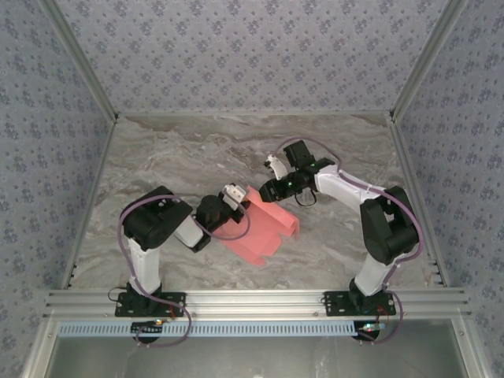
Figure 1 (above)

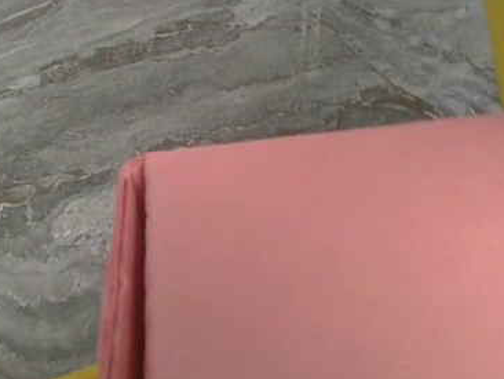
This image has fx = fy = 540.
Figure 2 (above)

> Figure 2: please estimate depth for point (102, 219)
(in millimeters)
195mm
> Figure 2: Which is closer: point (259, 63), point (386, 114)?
point (386, 114)
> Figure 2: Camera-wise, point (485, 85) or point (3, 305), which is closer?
point (3, 305)
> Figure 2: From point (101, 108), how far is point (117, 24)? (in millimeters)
93mm
